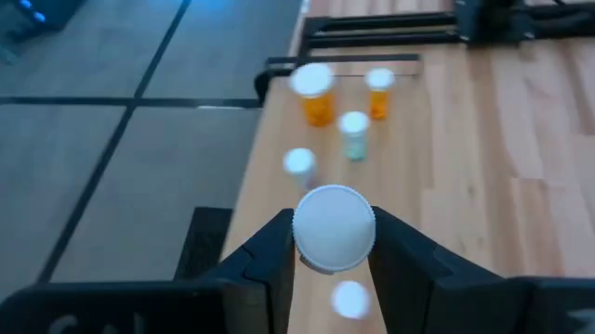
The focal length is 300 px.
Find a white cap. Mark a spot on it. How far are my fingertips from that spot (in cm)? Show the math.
Where the fingertips would meet: at (328, 222), depth ≈ 11.0 cm
White cap: at (333, 214), depth ≈ 9.0 cm
Ahead = object depth − fingertip depth = 9.0 − 11.0 = -2.0 cm
Right of the fingertips ≈ 0.0 cm
Down from the fingertips ≈ -0.6 cm
Distance = √(ahead² + right² + down²) = √((-2.0)² + 0.0² + (-0.6)²) = 2.1 cm
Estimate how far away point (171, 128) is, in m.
1.829
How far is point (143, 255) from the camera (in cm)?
144.8
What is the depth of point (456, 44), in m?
0.596
